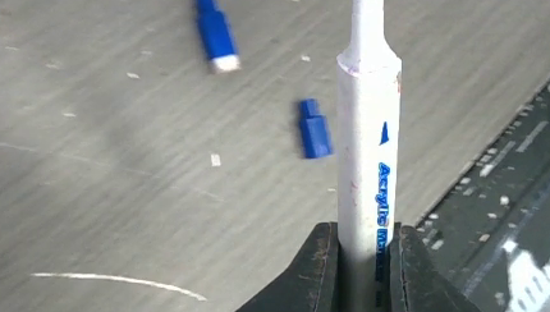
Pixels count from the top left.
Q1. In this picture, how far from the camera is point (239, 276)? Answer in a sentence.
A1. Its depth is about 0.302 meters.

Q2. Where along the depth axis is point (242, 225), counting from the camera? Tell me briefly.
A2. Depth: 0.303 meters.

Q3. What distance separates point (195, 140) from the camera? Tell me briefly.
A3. Approximately 0.294 meters.

